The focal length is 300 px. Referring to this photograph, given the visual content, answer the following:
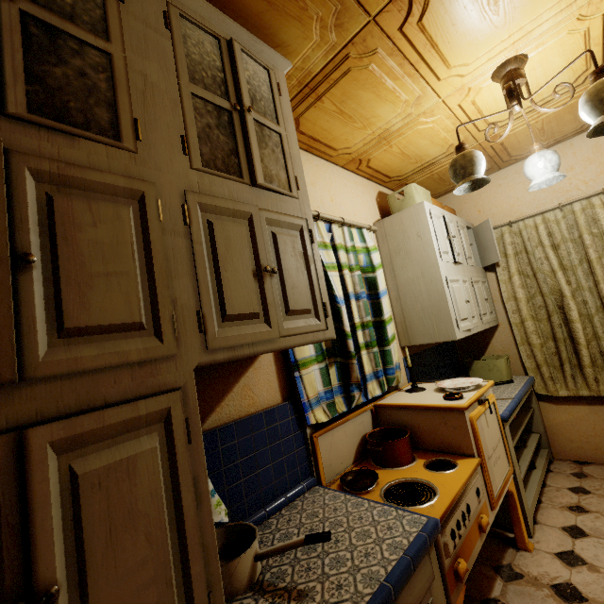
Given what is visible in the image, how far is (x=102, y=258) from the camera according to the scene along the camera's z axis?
2.30 feet

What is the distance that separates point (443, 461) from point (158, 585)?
1.54 metres

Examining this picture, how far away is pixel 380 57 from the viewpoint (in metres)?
1.57

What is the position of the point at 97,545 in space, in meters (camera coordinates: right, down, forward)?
(-0.39, 0.47, 0.58)

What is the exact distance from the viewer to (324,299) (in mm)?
1239

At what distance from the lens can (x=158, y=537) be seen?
2.15 feet

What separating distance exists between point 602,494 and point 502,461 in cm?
123

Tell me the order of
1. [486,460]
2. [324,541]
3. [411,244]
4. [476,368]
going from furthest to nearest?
1. [476,368]
2. [411,244]
3. [486,460]
4. [324,541]

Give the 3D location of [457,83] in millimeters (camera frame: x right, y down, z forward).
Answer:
(950, -1337, 1849)

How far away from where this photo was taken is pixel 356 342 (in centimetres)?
205

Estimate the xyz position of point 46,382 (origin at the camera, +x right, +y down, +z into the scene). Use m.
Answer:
(-0.50, 0.16, 0.59)

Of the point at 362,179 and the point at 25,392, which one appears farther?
the point at 362,179

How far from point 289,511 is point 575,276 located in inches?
122

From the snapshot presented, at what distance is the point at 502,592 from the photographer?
1.67 metres

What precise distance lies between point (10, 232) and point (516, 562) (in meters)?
2.86

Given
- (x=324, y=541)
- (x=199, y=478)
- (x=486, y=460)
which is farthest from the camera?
(x=486, y=460)

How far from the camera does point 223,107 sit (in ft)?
3.53

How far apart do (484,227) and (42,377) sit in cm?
356

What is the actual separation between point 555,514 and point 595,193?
8.45ft

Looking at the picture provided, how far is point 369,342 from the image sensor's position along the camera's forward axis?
216 cm

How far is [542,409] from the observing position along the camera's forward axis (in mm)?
2990

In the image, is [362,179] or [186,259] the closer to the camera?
[186,259]

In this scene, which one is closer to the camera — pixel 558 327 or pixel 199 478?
pixel 199 478
